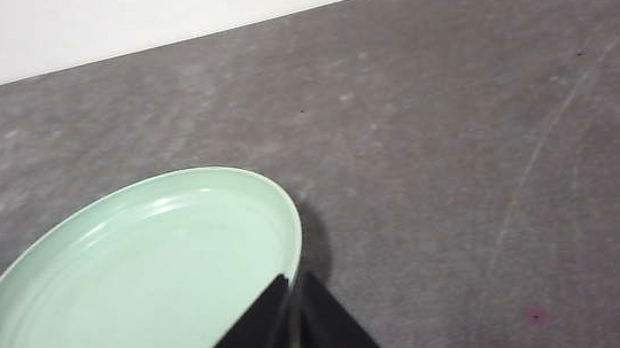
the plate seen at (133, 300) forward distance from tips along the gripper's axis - 15.9 centimeters.
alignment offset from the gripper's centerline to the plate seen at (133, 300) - Left: 9.6 centimeters, down: 11.7 centimeters.
